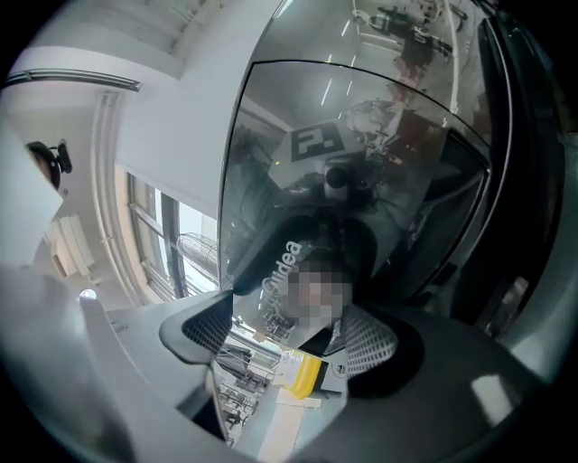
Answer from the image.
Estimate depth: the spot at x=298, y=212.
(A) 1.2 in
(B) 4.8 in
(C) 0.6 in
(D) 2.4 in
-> D
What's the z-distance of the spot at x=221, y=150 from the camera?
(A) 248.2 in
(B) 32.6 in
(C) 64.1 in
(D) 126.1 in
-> B
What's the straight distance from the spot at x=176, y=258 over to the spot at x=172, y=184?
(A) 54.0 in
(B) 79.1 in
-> A
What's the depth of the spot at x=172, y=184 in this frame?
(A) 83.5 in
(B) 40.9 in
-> B
